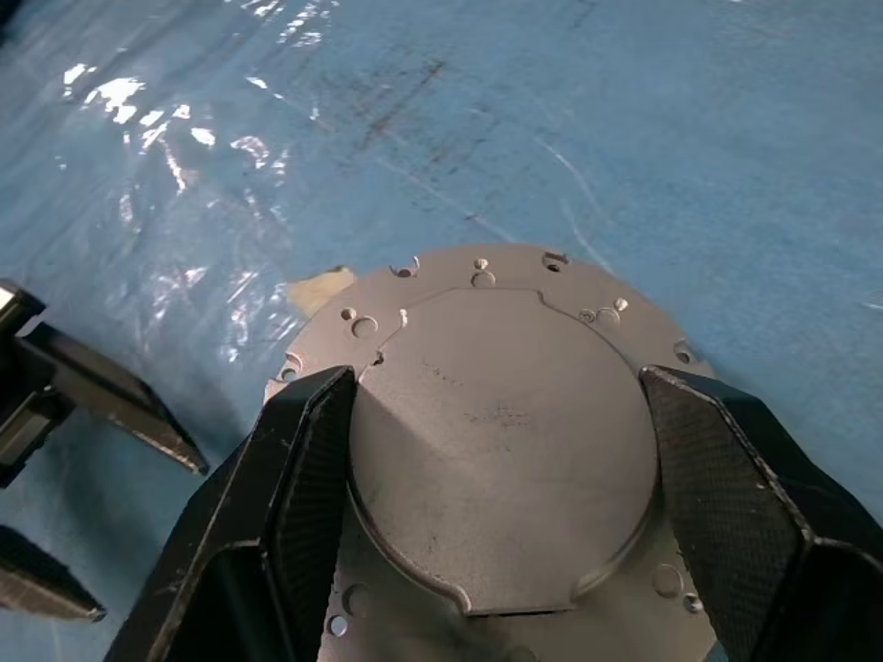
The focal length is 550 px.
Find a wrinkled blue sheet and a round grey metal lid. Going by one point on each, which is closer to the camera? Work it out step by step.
Wrinkled blue sheet: at (210, 152), depth ≈ 29.4 cm
Round grey metal lid: at (504, 444), depth ≈ 9.1 cm
Comparison: 9.1 < 29.4
Closer to the camera: round grey metal lid
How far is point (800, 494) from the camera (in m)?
0.063
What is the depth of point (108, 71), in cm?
39.5
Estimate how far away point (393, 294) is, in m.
0.115
